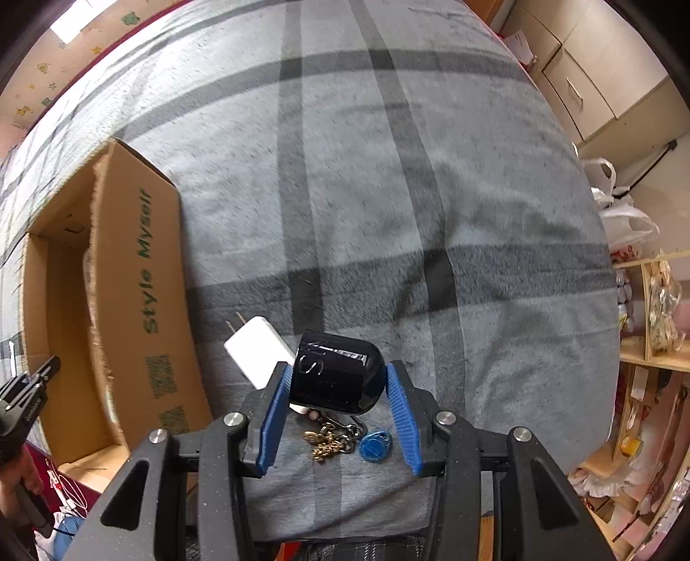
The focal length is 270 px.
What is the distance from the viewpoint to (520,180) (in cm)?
21.0

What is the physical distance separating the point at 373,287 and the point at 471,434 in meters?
0.160

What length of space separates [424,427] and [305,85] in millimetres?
341

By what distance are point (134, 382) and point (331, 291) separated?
17.1cm

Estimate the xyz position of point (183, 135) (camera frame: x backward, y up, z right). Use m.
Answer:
(-0.243, 0.204, -0.196)

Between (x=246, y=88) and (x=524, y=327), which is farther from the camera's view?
(x=246, y=88)

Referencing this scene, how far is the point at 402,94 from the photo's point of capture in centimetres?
22.9

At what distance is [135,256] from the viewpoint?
16.0 centimetres

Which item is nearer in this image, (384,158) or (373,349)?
(373,349)

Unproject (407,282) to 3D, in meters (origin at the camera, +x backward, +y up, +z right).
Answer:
(-0.215, 0.014, 0.055)

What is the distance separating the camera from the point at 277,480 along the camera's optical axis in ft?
0.686

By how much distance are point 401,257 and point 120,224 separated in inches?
9.10

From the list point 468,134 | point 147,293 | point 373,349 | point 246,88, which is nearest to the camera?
point 373,349

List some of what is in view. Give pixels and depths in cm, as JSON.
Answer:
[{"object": "white charger plug", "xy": [259, 350], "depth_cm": 20.4}, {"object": "glossy black jar", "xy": [337, 373], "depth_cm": 11.0}, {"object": "blue tag", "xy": [375, 447], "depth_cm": 20.9}]

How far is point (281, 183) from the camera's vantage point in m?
0.230

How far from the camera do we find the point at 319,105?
23.4cm

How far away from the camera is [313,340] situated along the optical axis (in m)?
0.117

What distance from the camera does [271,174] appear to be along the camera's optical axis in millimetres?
231
